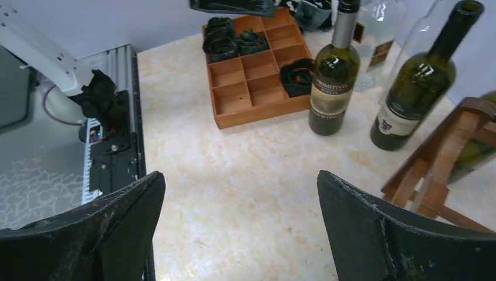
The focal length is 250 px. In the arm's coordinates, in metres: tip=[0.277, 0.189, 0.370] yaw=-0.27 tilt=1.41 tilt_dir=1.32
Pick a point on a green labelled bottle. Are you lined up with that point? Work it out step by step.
Green labelled bottle: pixel (478, 153)
Where the gripper would land, going straight down: (266, 256)
Offset right in the image ≈ 0.298 m
Offset up in the image ≈ 0.101 m
Image right, in the arm's axes = (cos(yaw), sin(yaw)) = (cos(-0.27), sin(-0.27)) = (0.964, -0.267)
Image up, in the arm's axes = (-sin(yaw), cos(yaw)) = (0.267, 0.964)
Move = offset right × image right + offset up × image up = 0.298 × (0.964, -0.267) + 0.101 × (0.267, 0.964) = (0.314, 0.018) m
Goal = tip + move = (0.277, 0.189) + (0.314, 0.018) = (0.591, 0.207) m
Length of the move = √(0.314² + 0.018²) = 0.315 m
Lined up (within 0.02 m)? 0.315 ≥ 0.02, so no
